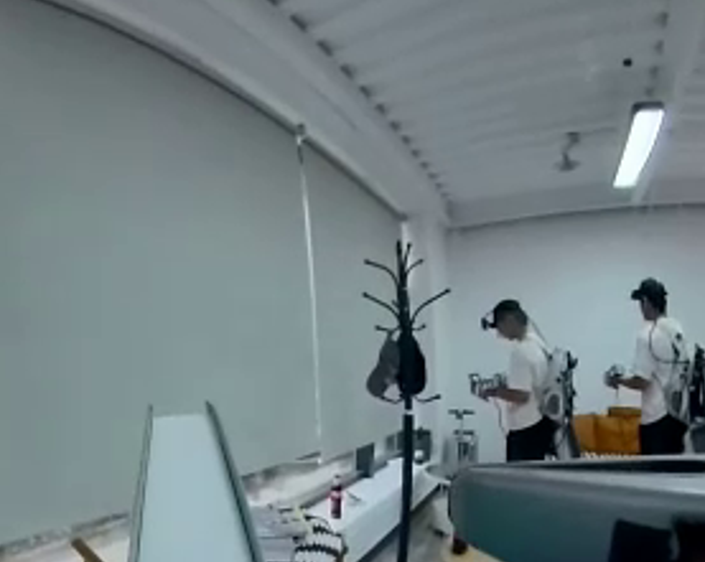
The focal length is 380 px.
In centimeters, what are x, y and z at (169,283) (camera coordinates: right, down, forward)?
(-60.9, -1.9, 124.7)

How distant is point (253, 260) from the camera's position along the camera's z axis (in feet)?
5.62

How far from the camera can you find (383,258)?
3208 millimetres

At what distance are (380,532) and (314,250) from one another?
5.802 feet

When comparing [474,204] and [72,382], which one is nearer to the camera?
[72,382]

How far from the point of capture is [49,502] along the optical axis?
0.67 m

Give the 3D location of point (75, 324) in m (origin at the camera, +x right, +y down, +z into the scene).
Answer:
(-0.751, 0.075, 0.890)

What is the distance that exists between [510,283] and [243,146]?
3.38 meters

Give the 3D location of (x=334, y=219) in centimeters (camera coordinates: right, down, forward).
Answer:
(-10.2, -37.5, 254.2)

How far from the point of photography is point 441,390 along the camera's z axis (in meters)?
3.79

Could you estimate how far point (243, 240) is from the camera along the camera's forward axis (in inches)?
66.07

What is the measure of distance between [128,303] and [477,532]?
47.16 inches

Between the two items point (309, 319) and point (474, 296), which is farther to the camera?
point (474, 296)

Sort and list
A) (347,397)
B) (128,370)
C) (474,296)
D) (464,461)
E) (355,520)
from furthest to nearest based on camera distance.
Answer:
1. (474,296)
2. (464,461)
3. (347,397)
4. (355,520)
5. (128,370)

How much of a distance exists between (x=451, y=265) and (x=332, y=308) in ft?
8.59

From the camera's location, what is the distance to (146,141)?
4.237 ft

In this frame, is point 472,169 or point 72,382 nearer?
point 72,382

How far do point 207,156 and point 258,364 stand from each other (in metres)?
0.91

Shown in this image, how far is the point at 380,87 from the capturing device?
2.67 m

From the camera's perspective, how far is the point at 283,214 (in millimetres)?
2025

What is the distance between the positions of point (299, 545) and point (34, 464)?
0.74 metres

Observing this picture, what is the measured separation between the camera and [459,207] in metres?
4.66

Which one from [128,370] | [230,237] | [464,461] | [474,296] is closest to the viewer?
[128,370]
